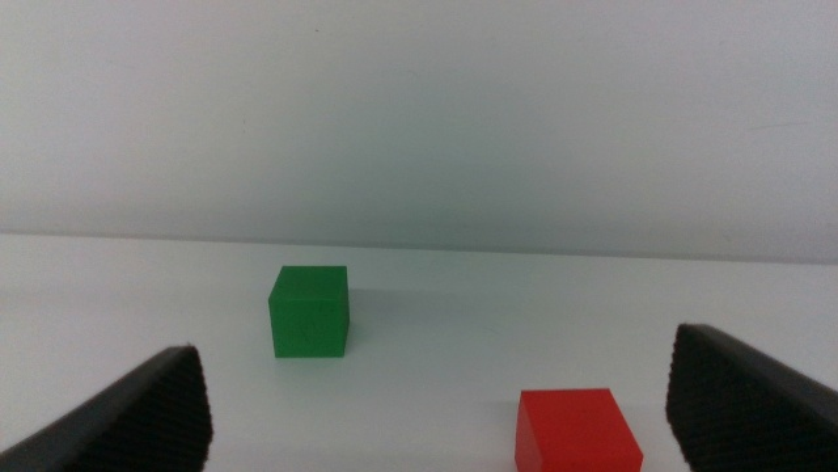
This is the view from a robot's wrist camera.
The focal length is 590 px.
[request] To touch the red cube at (x=574, y=437) and then the green cube at (x=309, y=294), should the gripper travel to the left or right?
[reply] left
[request] If x increases rightward in the image, is the image x of the red cube at (x=574, y=437) minus the image x of the green cube at (x=309, y=294) negative or positive?
[reply] positive
